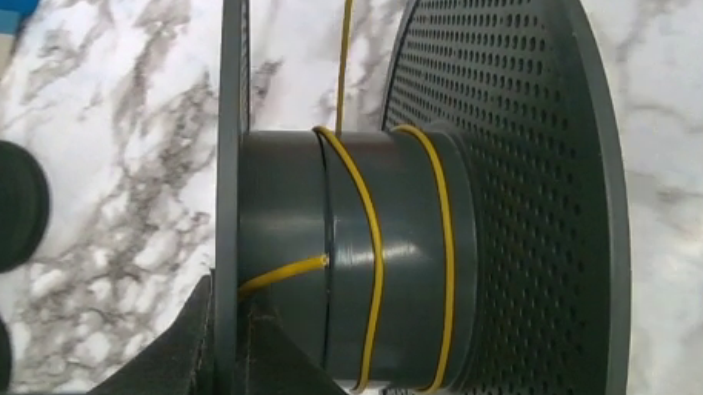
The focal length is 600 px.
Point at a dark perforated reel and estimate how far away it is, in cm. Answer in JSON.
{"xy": [489, 171], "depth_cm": 15.7}
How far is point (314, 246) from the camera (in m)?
0.160
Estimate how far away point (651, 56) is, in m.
0.365
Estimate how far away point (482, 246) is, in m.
0.161
